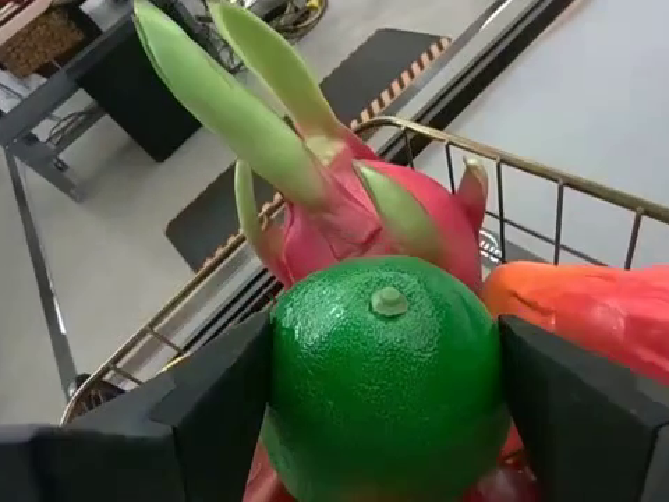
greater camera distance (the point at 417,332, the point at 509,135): the point at 509,135
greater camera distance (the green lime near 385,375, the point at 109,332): the point at 109,332
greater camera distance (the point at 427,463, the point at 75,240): the point at 75,240
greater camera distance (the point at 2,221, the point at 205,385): the point at 2,221
